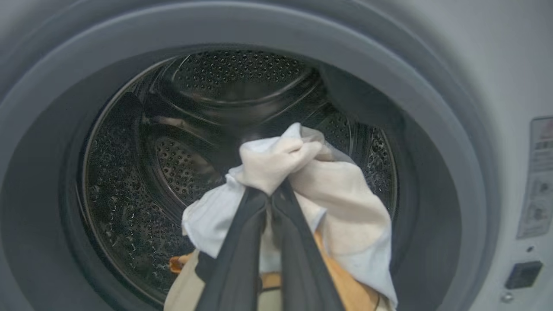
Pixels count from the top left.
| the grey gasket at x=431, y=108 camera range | 10 centimeters |
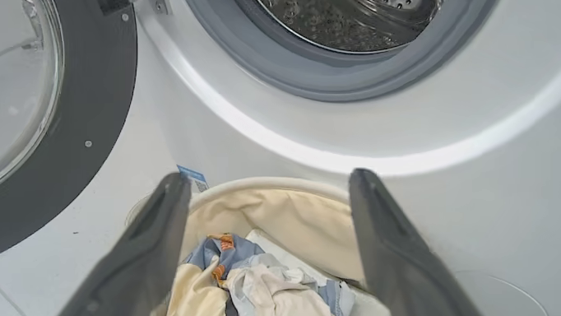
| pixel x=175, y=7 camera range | 47 centimeters |
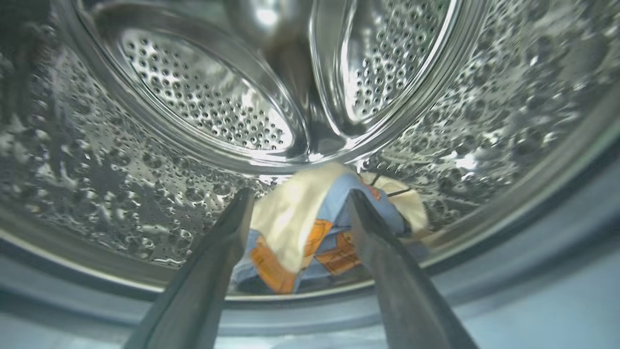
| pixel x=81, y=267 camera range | 16 centimeters |
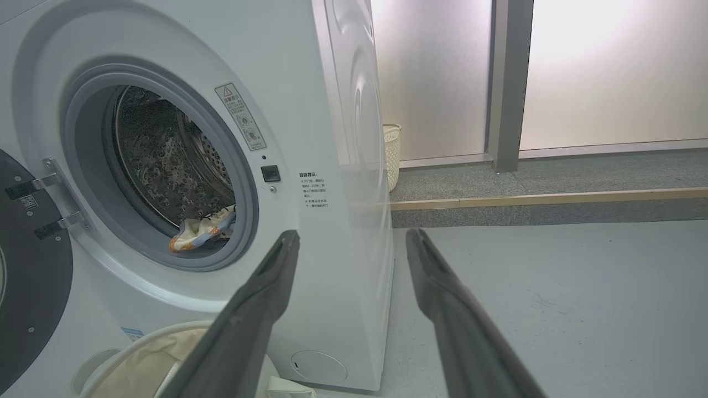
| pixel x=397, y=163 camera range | 112 centimeters |
